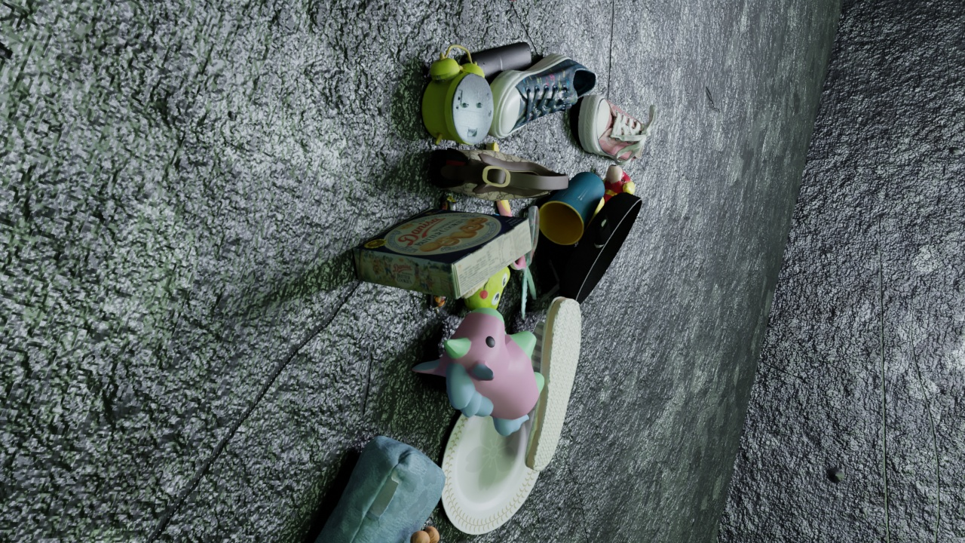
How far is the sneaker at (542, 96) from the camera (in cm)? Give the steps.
Edges: (489, 128), (596, 80)
Physical span parallel to the image plane ≈ 15.9 cm
Apparent span = sqrt((596 - 489)^2 + (128 - 80)^2) = 117 px
Focal length ≈ 690 px
Distance = focal length * physical span / apparent span = 690 * 15.9 / 117 = 93.8 cm
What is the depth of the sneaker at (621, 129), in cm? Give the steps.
Edges: (577, 118), (650, 131)
Physical span parallel to the image plane ≈ 12.6 cm
Apparent span = sqrt((650 - 577)^2 + (131 - 118)^2) = 74 px
Distance = focal length * physical span / apparent span = 690 * 12.6 / 74 = 117.5 cm
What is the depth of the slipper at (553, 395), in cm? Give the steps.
Edges: (564, 297), (541, 471)
Physical span parallel to the image plane ≈ 27.0 cm
Apparent span = sqrt((564 - 541)^2 + (471 - 297)^2) = 176 px
Distance = focal length * physical span / apparent span = 690 * 27.0 / 176 = 105.9 cm
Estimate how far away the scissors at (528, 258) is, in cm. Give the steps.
Edges: (527, 208), (524, 318)
Physical span parallel to the image plane ≈ 16.4 cm
Apparent span = sqrt((527 - 524)^2 + (318 - 208)^2) = 110 px
Distance = focal length * physical span / apparent span = 690 * 16.4 / 110 = 102.9 cm
